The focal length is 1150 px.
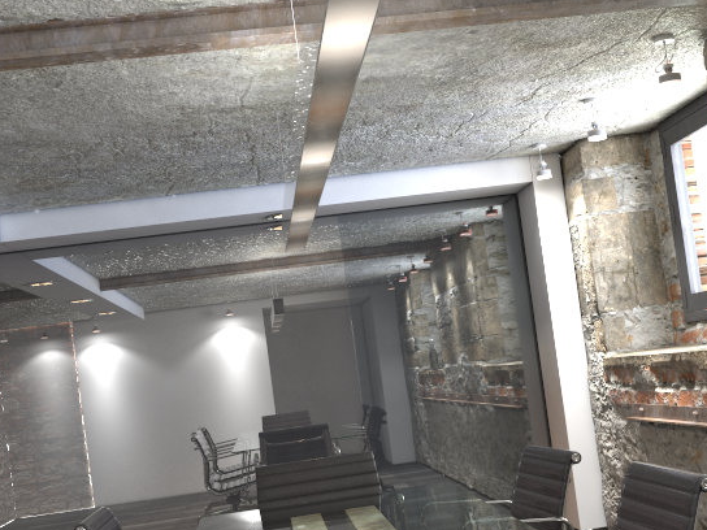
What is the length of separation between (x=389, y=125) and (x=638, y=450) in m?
1.87

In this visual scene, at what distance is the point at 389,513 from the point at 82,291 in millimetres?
3099

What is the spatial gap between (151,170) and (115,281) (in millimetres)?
1201

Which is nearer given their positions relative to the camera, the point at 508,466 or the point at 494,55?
the point at 494,55

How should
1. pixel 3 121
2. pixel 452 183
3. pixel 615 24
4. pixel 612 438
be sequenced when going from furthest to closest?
pixel 452 183 → pixel 612 438 → pixel 3 121 → pixel 615 24

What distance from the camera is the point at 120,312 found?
20.2ft

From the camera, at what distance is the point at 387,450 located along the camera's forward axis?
6155mm

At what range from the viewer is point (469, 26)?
11.6 ft

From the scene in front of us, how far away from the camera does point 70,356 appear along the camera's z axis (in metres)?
6.11

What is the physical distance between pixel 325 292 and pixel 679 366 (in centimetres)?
223

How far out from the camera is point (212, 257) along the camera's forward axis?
20.4 feet

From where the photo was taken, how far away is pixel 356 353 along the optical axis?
619 cm

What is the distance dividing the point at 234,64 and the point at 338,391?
9.48ft

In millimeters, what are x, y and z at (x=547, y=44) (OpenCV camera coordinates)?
(648, -732, 3857)

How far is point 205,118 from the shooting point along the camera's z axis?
14.1 feet

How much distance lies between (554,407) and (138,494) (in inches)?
88.3

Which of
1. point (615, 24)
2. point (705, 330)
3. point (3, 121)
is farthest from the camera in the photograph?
point (705, 330)

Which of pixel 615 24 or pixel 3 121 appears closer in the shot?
pixel 615 24

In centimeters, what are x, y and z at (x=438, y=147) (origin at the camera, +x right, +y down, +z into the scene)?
(40, -55, 544)

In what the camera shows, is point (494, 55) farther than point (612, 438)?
No

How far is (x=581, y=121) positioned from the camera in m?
5.25

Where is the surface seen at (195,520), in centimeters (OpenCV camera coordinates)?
(-83, 135, 607)

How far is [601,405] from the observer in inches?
225
